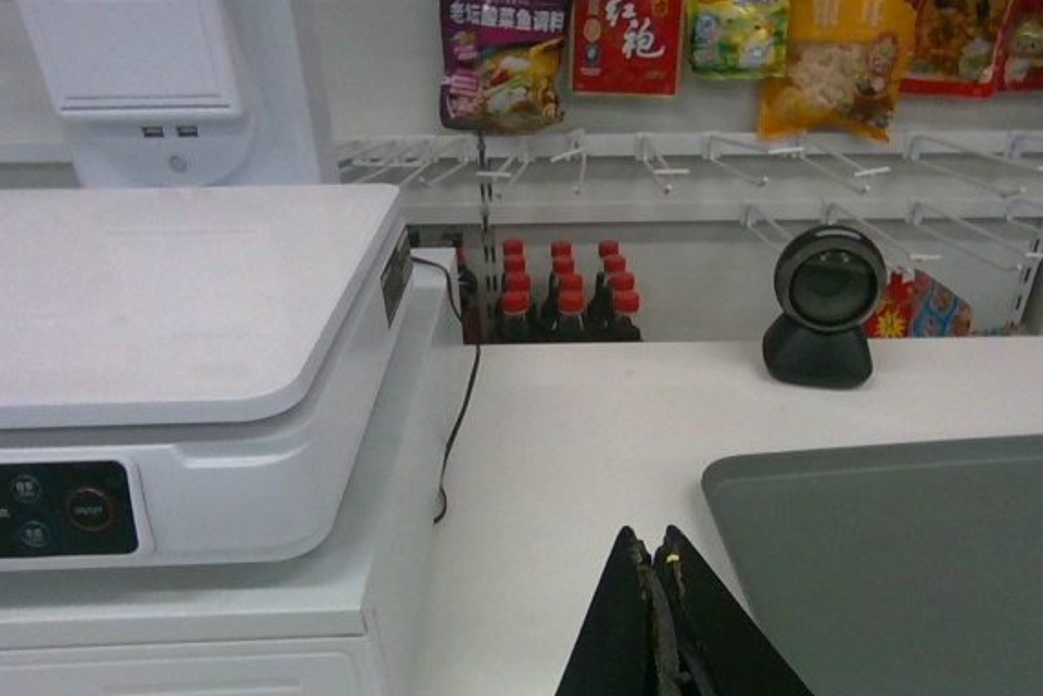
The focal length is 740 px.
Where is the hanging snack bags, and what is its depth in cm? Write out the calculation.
Position in the image: (628, 10)
Endpoints: (573, 9), (681, 15)
Span in pixels = sqrt((681 - 573)^2 + (15 - 9)^2) = 108 px
Physical span: about 13.7 cm
Depth = focal length * physical span / span in pixels = 740 * 13.7 / 108 = 93.9 cm
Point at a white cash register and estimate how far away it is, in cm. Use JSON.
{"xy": [180, 464], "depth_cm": 25.8}
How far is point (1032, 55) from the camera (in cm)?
98.2
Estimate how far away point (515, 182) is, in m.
1.058
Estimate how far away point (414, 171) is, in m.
1.031
